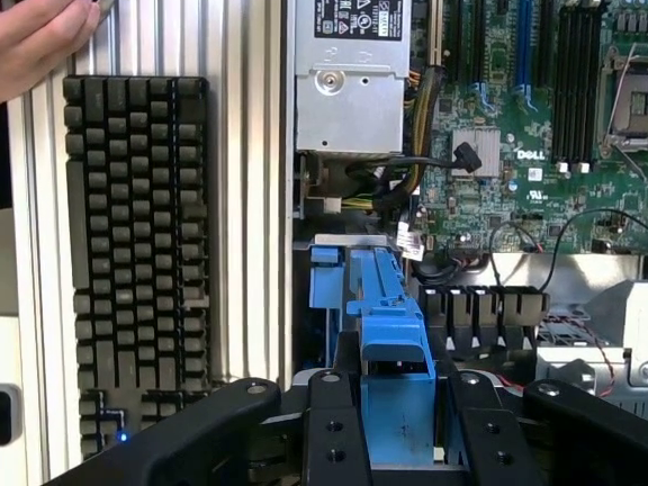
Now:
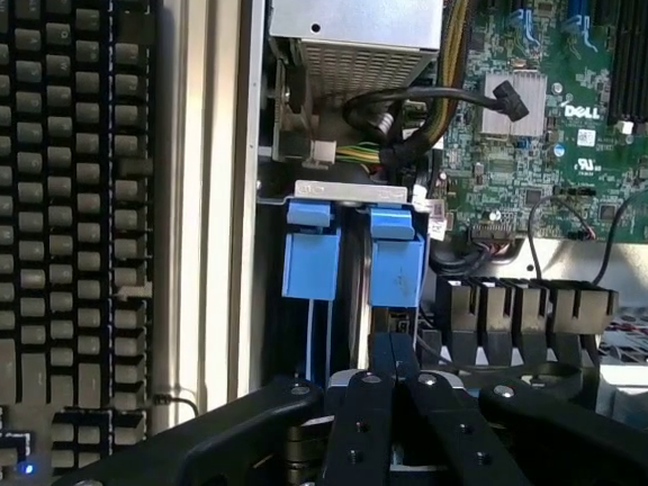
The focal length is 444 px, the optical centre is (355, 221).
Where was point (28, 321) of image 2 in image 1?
[122, 327]
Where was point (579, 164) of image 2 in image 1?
[531, 195]
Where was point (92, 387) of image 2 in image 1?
[169, 375]
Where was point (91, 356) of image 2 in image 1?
[168, 351]
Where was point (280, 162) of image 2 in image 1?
[305, 219]
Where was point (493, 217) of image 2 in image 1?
[463, 239]
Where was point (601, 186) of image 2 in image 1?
[548, 211]
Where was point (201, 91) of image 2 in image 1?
[240, 151]
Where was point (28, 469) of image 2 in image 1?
[123, 437]
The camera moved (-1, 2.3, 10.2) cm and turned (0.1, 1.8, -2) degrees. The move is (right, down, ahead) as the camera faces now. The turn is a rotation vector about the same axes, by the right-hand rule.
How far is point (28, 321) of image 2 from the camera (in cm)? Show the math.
In image 1: (122, 327)
Lens distortion: small
Corrected for the turn = (122, 327) rotated by (-0.1, -1.8, 2) degrees = (100, 321)
Shift in x = 100 - 28 = 72 px
Pixels from centre = 100 - 355 = -255 px
Depth = (focal length · move right - pixels from centre · move ahead) / shift = (444 · (-1) - (-255) · 10.2) / 72 = (-444 - (-2601)) / 72 = 2157 / 72 = 30.0 cm
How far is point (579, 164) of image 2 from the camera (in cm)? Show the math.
In image 1: (531, 195)
Lens distortion: small
Corrected for the turn = (531, 195) rotated by (-0.1, -1.8, 2) degrees = (516, 202)
Shift in x = 516 - 579 = -63 px
Pixels from centre = 516 - 355 = 161 px
Depth = (focal length · move right - pixels from centre · move ahead) / shift = (444 · (-1) - 161 · 10.2) / (-63) = (-444 - 1642.2) / (-63) = -2086.2 / (-63) = 33.1 cm
